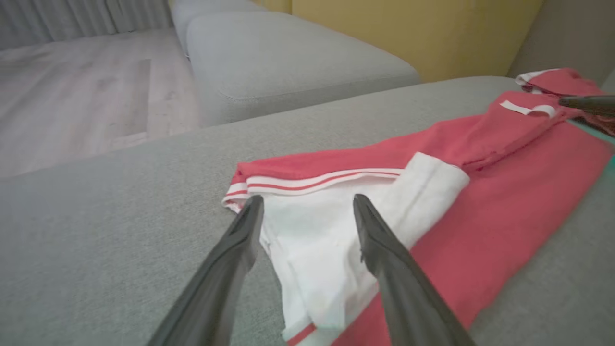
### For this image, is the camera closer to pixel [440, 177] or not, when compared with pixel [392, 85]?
Yes

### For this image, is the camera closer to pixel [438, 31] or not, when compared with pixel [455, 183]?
No

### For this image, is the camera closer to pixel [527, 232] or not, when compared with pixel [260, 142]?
Yes

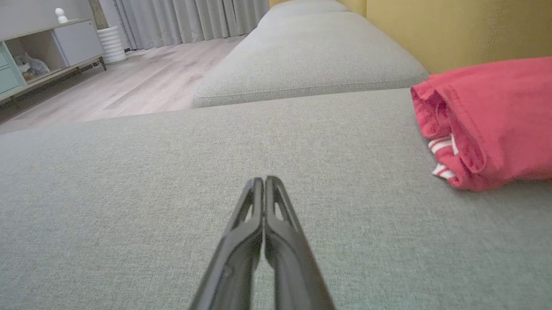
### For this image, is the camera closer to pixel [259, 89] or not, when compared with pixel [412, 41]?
Yes

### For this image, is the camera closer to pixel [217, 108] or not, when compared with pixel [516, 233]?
No

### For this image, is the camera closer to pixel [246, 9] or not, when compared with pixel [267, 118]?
No

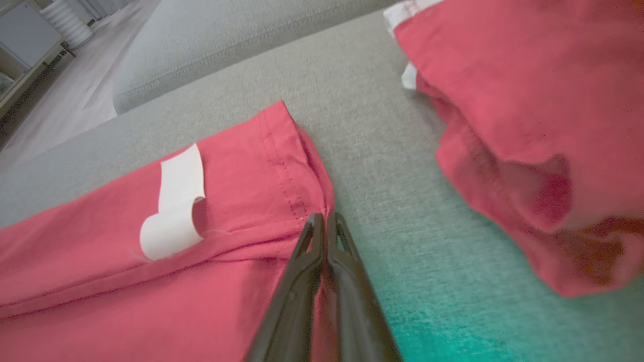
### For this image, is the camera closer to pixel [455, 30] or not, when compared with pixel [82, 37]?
Yes

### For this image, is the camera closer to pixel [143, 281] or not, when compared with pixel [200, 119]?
Yes

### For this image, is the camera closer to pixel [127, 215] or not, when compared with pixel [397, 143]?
No

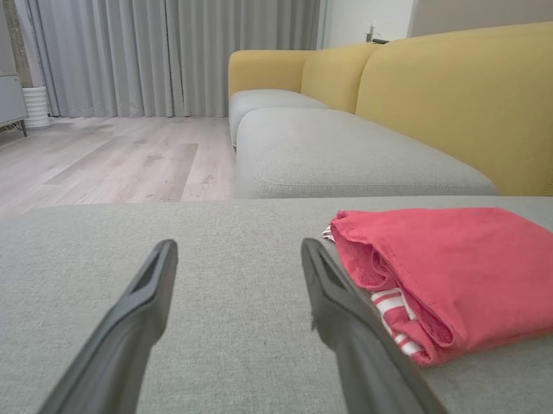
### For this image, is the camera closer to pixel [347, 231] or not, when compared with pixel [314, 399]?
No

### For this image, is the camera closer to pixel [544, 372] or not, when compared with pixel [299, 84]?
Yes

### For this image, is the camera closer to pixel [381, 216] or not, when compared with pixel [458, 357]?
No

